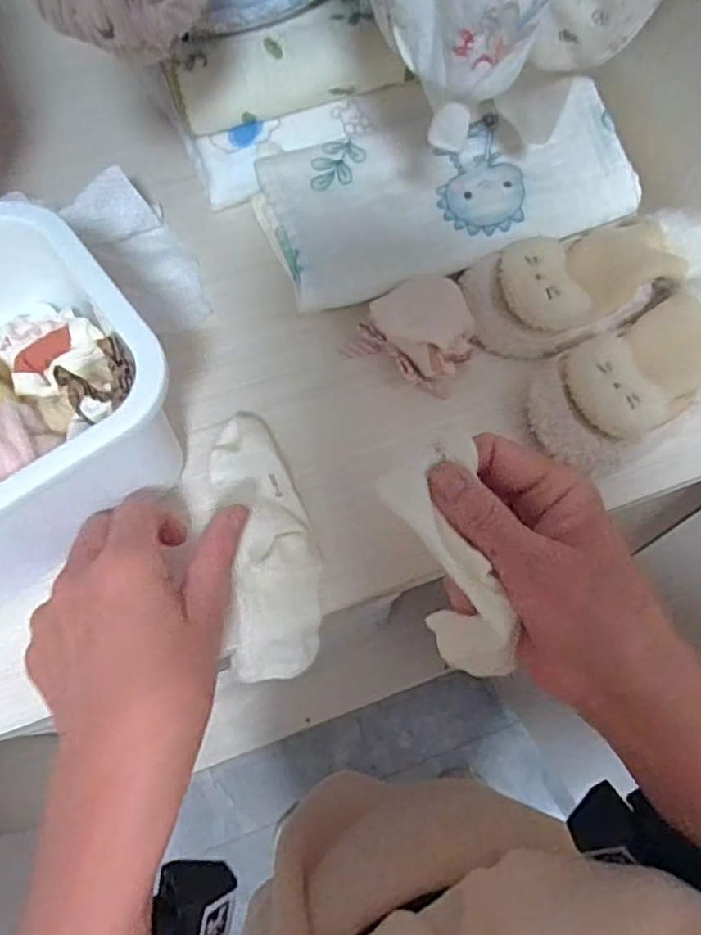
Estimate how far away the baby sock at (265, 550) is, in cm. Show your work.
Edges: (246, 413), (285, 681)
Real size ≈ 15.1 cm
Size in pixels = √((285 − 246)² + (681 − 413)²) = 271 px
Focal length ≈ 640 px
Distance = focal length × real size / size in pixels = 640 × 15.1 / 271 = 35.7 cm
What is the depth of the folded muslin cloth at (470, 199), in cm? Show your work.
Edges: (263, 229), (610, 116)
Real size ≈ 23.8 cm
Size in pixels = √((610 − 263)² + (229 − 116)²) = 365 px
Distance = focal length × real size / size in pixels = 640 × 23.8 / 365 = 41.7 cm
